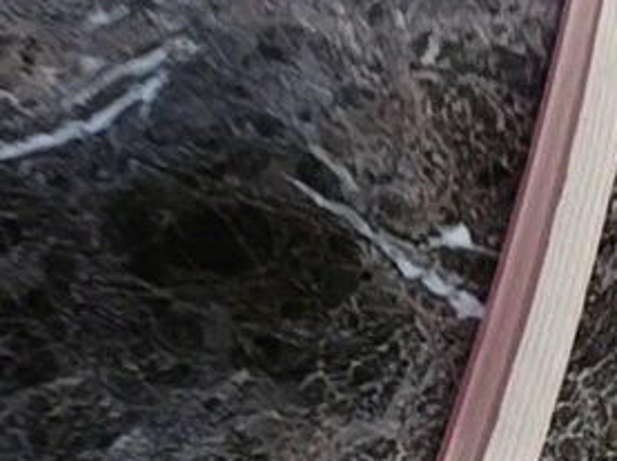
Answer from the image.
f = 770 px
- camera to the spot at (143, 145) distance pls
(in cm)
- 20.6 cm.
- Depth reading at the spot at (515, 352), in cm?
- 18.5 cm.
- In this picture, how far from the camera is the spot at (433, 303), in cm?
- 20.3 cm.
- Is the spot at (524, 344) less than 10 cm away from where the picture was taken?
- No.
